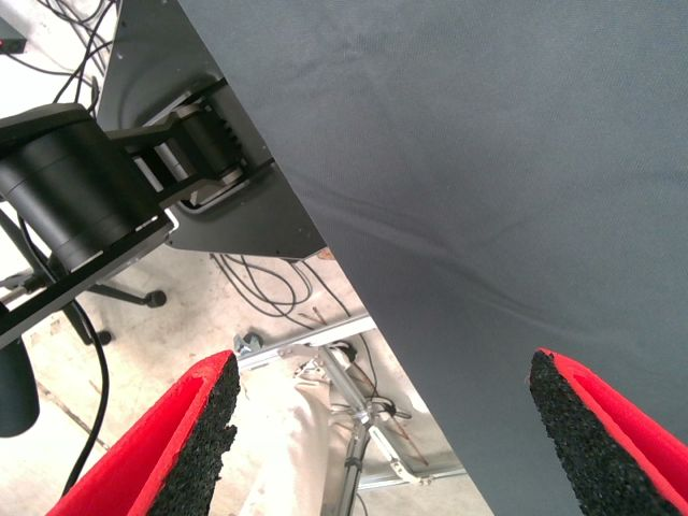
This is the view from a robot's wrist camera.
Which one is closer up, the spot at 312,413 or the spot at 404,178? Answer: the spot at 404,178
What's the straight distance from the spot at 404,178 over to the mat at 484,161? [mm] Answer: around 40 mm
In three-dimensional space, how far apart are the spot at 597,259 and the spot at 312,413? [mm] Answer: around 1277 mm
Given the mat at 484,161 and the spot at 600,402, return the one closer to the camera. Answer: the spot at 600,402
